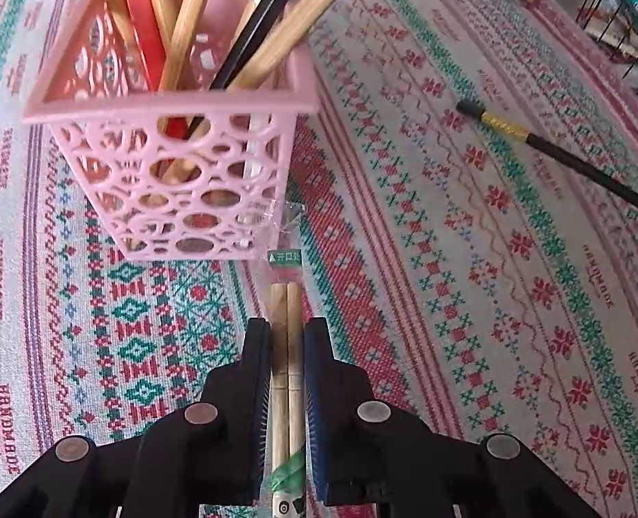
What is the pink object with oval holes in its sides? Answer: It is a plastic basket holding several sticks and utensils.
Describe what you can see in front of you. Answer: Your black gripper is around a pair of light wooden chopsticks in a clear wrapper with green markings. Beyond them, a pink plastic basket holding wooden, red and black sticks stands on a patterned cloth with red, green and purple designs. A black stick with a gold-coloured band lies on the cloth to the right.
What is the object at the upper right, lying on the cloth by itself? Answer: It is a thin black stick with a gold-coloured band near one end.
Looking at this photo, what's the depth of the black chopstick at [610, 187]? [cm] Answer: 23.5
